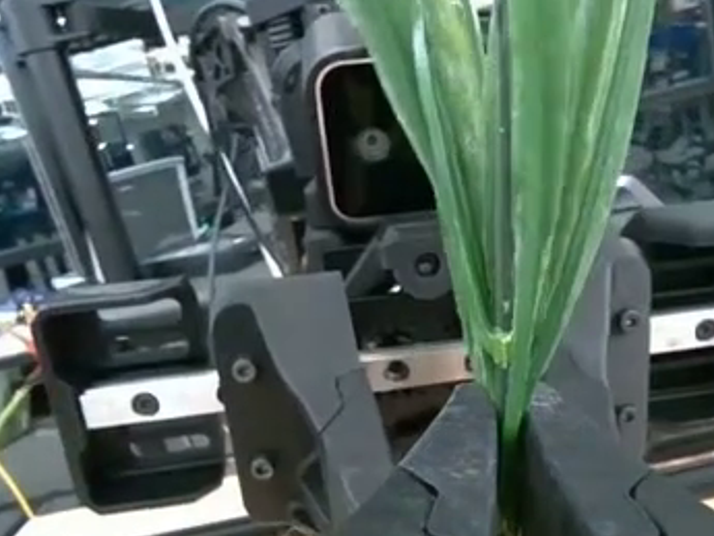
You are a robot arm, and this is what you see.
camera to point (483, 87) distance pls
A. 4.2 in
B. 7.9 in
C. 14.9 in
A
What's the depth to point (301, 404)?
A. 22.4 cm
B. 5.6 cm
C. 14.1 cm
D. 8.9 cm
C
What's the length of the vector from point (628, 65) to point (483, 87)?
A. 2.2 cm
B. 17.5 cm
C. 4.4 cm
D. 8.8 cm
A
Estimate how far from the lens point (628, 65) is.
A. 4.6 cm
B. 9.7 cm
B
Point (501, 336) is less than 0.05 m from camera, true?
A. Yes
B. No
B
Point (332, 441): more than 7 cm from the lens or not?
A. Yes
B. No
A
